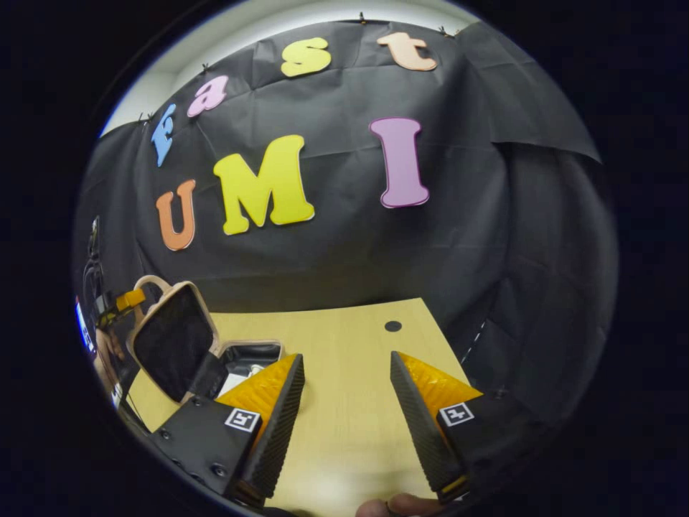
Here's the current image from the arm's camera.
Question: Where along the depth axis is the surface at (214, 148), counting from the camera (centimetres)? Digits only.
Answer: 67.5

Question: Where along the depth axis is the surface at (338, 120), counting from the camera (centimetres)? Digits only.
Answer: 65.5

Question: Where along the depth axis is the surface at (441, 298), counting from the camera (centimetres)? Digits only.
Answer: 86.4

Question: Where along the depth axis is the surface at (354, 183), counting from the camera (centimetres)? Digits only.
Answer: 71.8

